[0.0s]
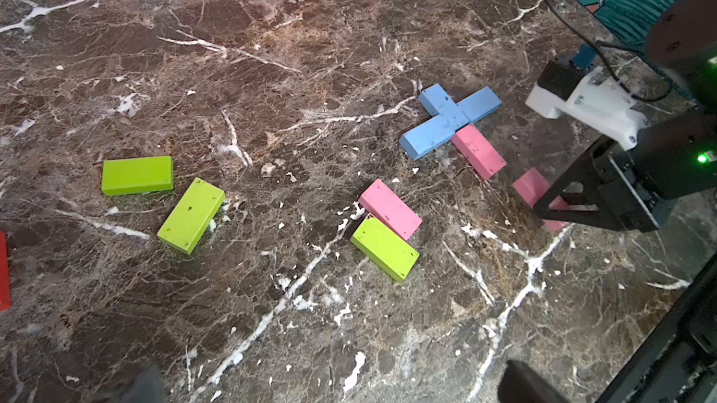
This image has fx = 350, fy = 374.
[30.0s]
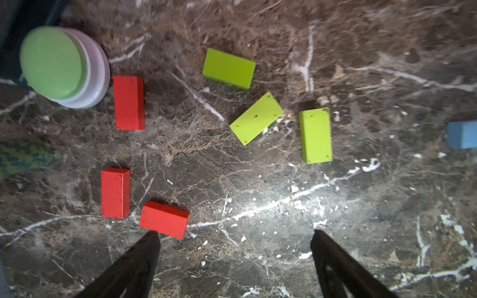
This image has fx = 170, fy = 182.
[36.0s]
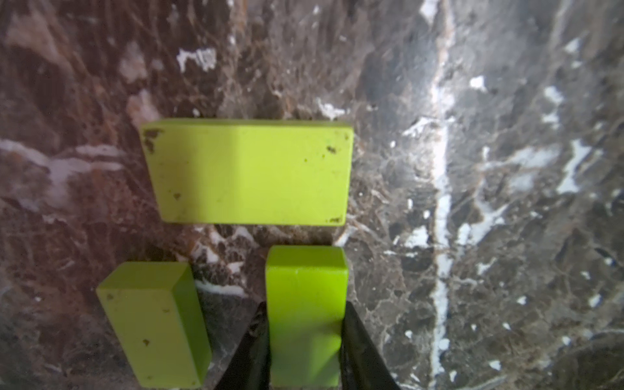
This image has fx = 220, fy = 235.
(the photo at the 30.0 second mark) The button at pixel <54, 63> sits 25.3 cm from the gripper's fingertips.
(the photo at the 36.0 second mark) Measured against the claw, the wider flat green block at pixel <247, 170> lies left.
